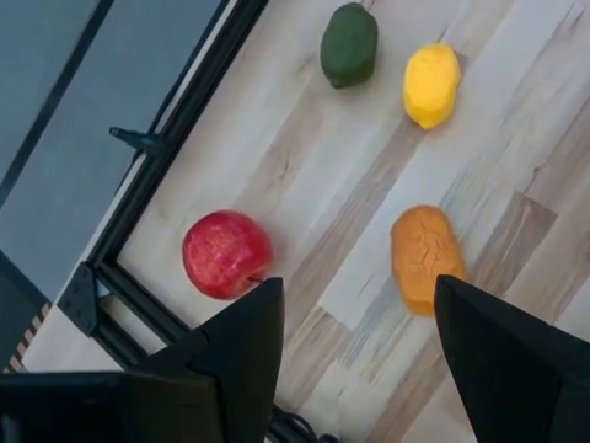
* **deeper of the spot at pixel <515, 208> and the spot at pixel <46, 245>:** the spot at pixel <46, 245>
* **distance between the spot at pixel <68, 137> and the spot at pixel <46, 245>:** 0.474 meters
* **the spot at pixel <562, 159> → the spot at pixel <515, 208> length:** 0.055 meters
